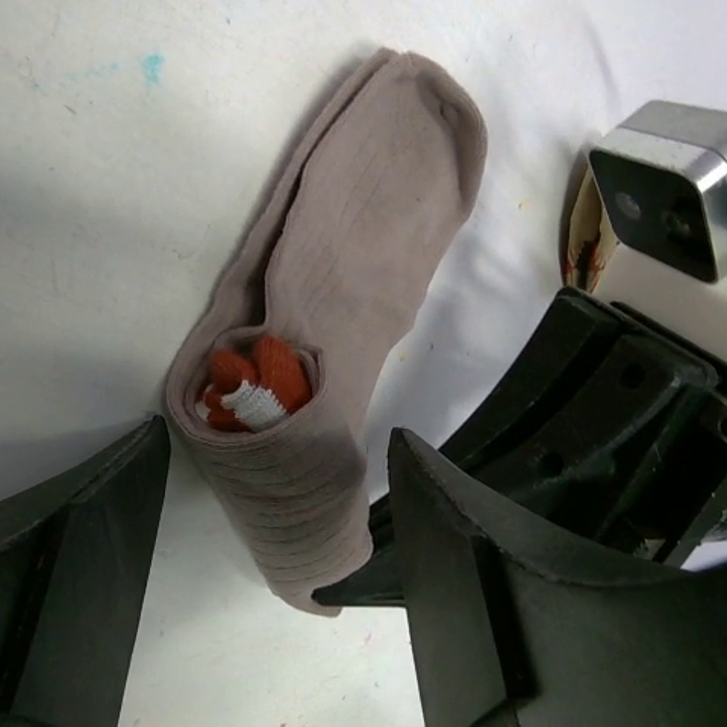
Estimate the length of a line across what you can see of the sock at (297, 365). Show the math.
Real size ≈ 15.1 cm
Edges: (246, 542), (390, 52)
Size in the image = √((390 − 246)² + (542 − 52)²) = 511 px
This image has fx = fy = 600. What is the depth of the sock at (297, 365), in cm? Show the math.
Distance = focal length × real size ÷ size in the image = 600 × 15.1 ÷ 511 = 17.7 cm
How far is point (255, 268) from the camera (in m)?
0.162
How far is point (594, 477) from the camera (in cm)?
16.7
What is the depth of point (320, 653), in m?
0.245
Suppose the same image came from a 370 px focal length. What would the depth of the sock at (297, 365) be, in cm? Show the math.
Distance = focal length × real size ÷ size in the image = 370 × 15.1 ÷ 511 = 10.9 cm
